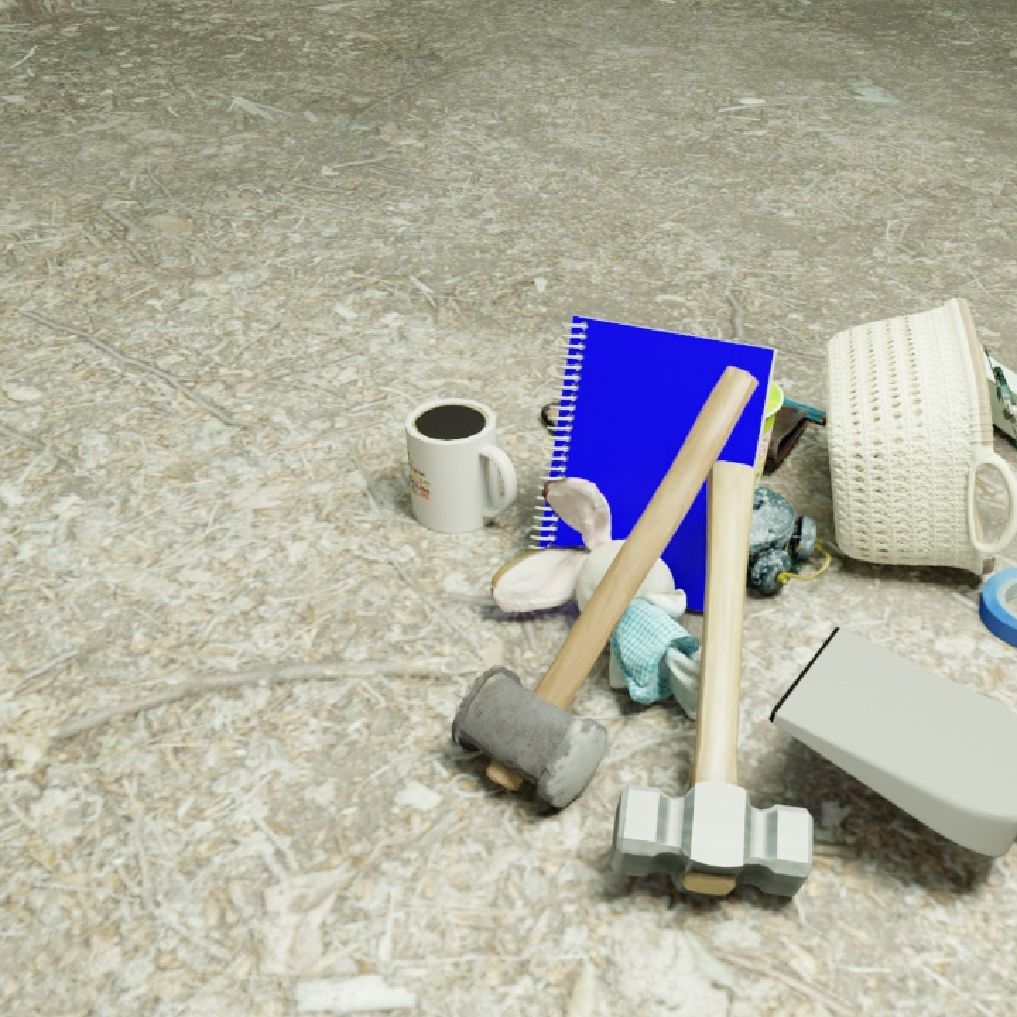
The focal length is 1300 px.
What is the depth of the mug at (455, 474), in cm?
109.6
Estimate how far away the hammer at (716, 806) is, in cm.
87.0
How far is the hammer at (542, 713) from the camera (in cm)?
88.4
